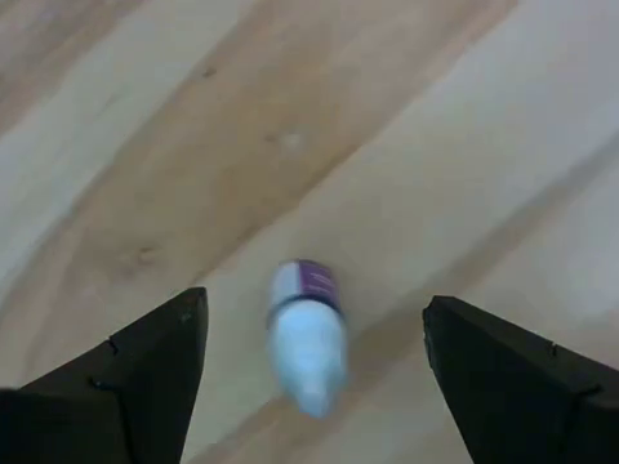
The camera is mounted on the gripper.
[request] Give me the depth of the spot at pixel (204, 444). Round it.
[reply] Somewhere near 14 centimeters.
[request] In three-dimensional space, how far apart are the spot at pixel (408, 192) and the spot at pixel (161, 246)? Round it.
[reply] Roughly 7 centimeters.
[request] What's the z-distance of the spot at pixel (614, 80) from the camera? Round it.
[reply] Roughly 11 centimeters from the viewpoint.
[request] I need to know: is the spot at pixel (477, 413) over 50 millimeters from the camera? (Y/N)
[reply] Y
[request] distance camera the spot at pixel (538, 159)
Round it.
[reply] I'd say 12 centimeters.
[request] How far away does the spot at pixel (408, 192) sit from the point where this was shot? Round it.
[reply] The spot at pixel (408, 192) sits about 12 centimeters away.
